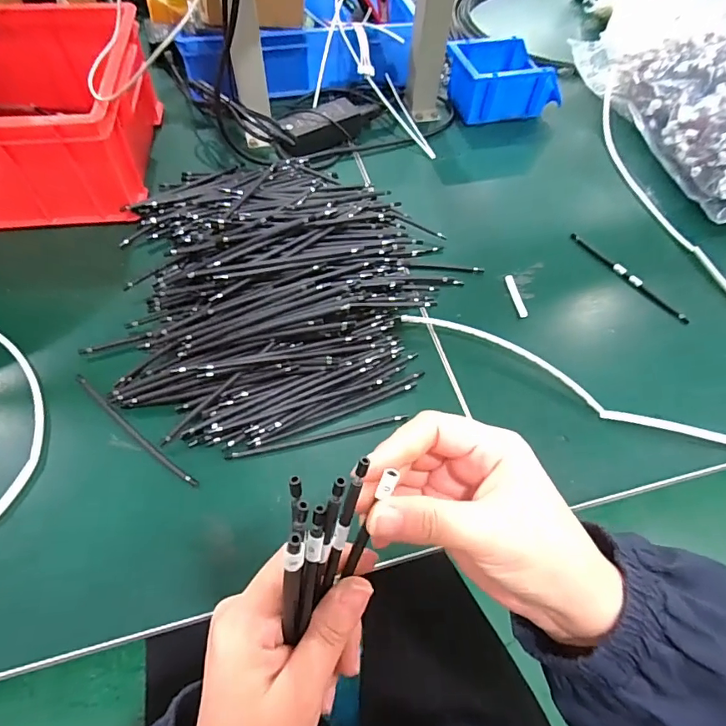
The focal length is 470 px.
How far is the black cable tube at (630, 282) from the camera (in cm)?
53.5
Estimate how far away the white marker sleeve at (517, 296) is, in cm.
51.3
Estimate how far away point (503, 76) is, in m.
0.658
